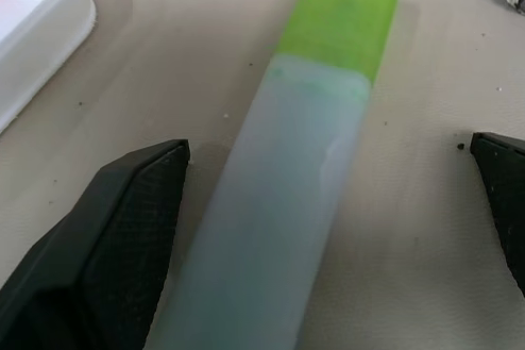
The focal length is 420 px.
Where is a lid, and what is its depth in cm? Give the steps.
Pixel: (340, 21)
Opposite edges: (298, 0), (388, 30)
Size in pixels = √((388 − 298)² + (30 − 0)²) = 95 px
True size ≈ 2.4 cm
Distance = focal length × true size / size in pixels = 420 × 2.4 / 95 = 10.6 cm
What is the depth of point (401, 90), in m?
0.110
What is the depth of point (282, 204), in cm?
8.3
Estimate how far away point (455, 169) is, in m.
0.100
